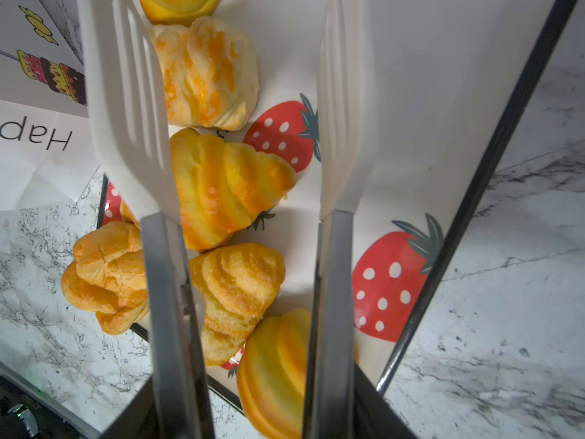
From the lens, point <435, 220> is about 0.15 metres away.
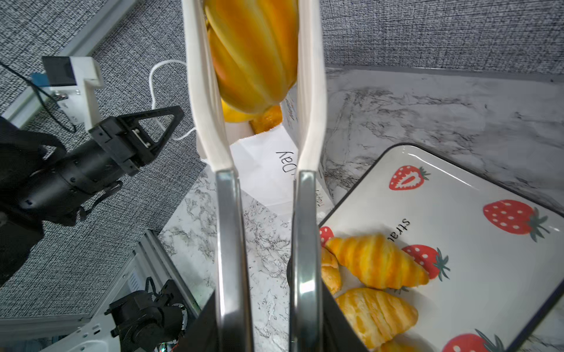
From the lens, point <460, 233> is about 0.31 metres away.
